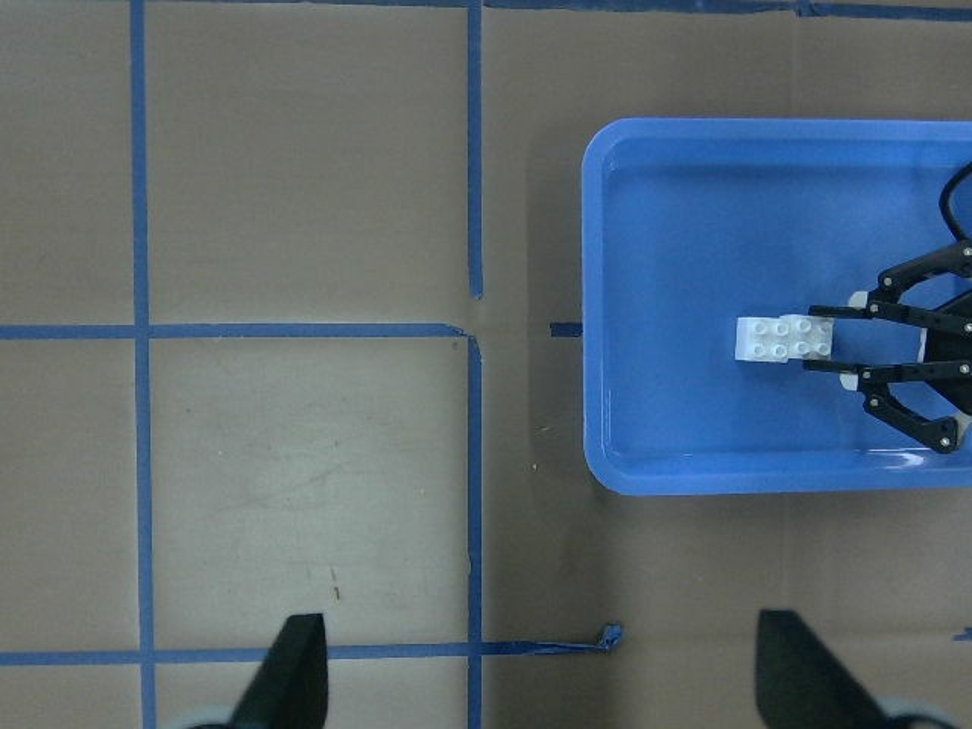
<question>What forward distance along the gripper's pointing direction separates the fingertips from the shallow blue plastic tray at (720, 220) (inches)? Answer in JSON.</question>
<answer>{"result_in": 15.2}</answer>
<question>Figure out whether the shallow blue plastic tray lies left or right of the hand. Answer in JSON.</question>
<answer>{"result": "right"}</answer>
<question>How much up or down, in tool terms, separates the jaws' aim from the shallow blue plastic tray (inches)? Answer in JSON. Positive means down.</question>
<answer>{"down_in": -4.9}</answer>
